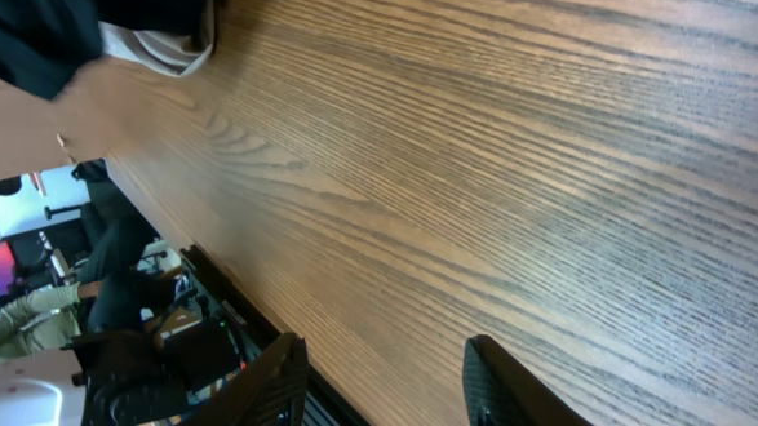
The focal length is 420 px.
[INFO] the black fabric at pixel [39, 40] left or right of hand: Left
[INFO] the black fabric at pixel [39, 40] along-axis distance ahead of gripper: 21.1 centimetres
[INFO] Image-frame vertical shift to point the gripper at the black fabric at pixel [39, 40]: Up
